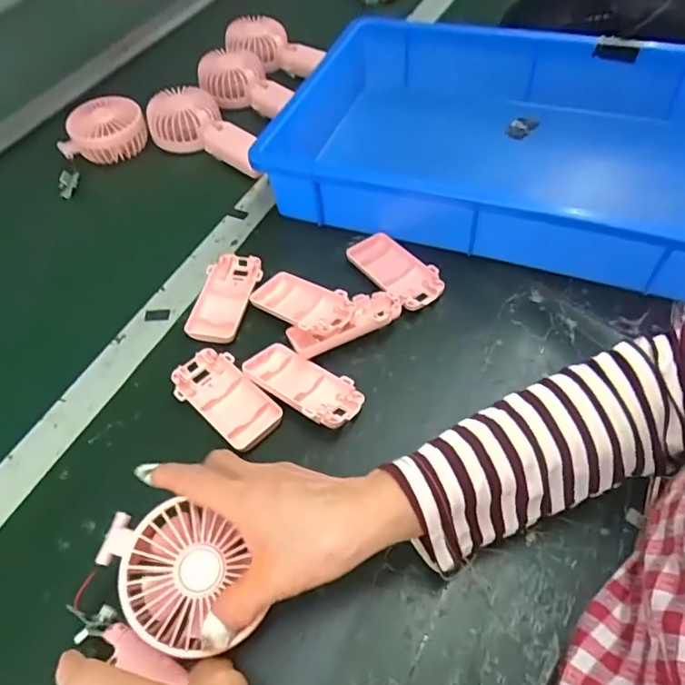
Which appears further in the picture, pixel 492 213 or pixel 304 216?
pixel 304 216

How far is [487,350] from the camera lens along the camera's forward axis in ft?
1.455

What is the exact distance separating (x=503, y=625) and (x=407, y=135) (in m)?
0.610

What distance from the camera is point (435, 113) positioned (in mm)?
709

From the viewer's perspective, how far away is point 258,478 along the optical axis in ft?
1.035

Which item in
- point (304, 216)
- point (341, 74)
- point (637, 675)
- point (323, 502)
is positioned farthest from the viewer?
point (341, 74)

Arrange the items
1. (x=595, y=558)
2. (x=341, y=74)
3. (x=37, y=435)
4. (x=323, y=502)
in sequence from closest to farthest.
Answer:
(x=323, y=502) → (x=595, y=558) → (x=37, y=435) → (x=341, y=74)

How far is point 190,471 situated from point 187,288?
23.0 cm

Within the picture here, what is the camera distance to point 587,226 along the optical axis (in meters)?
0.414

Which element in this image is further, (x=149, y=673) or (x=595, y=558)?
(x=595, y=558)

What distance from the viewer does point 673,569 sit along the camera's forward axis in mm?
230

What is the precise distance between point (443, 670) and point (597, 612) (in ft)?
0.319

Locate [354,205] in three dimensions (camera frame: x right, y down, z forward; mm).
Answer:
(11, -126, 496)

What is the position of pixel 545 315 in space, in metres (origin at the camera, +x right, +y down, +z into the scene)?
(0.172, -0.023, 0.457)

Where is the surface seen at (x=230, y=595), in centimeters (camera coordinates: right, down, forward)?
(-6.1, 13.8, 29.3)

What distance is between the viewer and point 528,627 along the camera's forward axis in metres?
0.324

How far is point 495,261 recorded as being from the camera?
1.603ft

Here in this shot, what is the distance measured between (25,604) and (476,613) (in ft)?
0.953

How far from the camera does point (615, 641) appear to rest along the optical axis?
0.851ft

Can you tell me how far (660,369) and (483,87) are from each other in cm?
46.1

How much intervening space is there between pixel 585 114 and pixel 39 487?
0.659 m

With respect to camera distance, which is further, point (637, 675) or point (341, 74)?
point (341, 74)

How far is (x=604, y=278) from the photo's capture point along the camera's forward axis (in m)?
0.460
